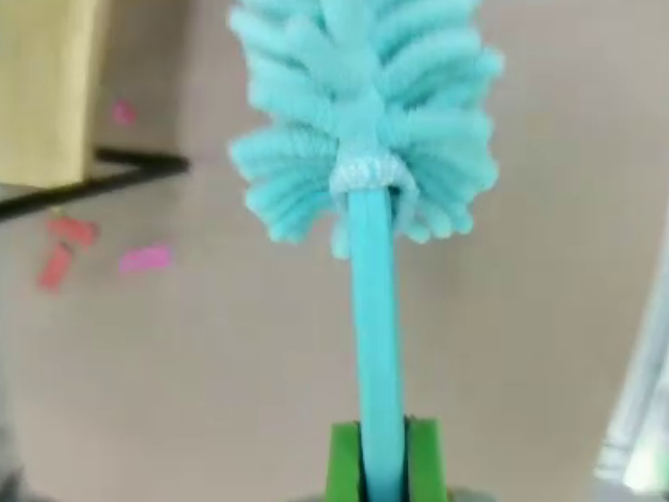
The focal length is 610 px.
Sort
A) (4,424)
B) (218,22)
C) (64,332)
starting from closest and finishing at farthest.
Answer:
(218,22) < (64,332) < (4,424)

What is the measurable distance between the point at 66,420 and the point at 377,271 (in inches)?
22.13

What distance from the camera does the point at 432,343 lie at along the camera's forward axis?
487 millimetres

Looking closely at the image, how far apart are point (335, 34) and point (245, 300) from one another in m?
0.398

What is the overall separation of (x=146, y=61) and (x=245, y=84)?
0.301 feet

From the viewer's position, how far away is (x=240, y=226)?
495 mm

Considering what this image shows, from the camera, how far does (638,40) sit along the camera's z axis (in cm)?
40.5

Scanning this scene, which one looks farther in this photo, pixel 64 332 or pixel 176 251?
pixel 64 332

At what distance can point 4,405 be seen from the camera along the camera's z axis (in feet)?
5.593

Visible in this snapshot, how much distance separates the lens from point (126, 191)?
50.8 centimetres

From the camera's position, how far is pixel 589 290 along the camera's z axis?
454mm

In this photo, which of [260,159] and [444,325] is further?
[444,325]

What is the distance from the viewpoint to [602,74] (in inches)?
16.39

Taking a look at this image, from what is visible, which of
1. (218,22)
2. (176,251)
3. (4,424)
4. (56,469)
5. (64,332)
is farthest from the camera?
(4,424)

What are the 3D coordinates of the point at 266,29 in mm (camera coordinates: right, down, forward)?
(-16, -51, 133)

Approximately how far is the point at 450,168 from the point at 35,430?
613 millimetres

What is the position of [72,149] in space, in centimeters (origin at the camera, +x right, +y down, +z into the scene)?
(-15.4, -6.1, 33.3)

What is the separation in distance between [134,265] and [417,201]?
431 mm

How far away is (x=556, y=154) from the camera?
437 millimetres

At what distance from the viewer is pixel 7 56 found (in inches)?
12.91

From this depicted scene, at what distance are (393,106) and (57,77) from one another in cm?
27.3

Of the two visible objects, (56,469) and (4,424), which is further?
(4,424)

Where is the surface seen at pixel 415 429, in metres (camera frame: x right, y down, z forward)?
(0.018, 0.040, 0.132)
